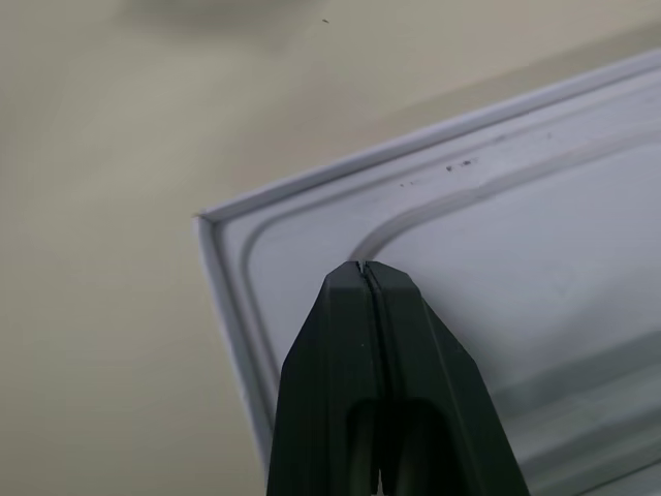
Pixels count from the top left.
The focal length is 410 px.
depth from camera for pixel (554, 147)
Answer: Estimated at 10.7 centimeters.
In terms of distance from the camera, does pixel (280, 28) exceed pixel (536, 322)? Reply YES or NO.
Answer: YES
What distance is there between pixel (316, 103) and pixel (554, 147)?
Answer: Roughly 6.7 centimeters.
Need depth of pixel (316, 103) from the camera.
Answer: I'd estimate 12.1 centimeters.
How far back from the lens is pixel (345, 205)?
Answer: Approximately 10.5 centimeters.
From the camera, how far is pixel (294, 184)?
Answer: I'd say 10.3 centimeters.
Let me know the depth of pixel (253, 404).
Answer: Estimated at 9.0 centimeters.
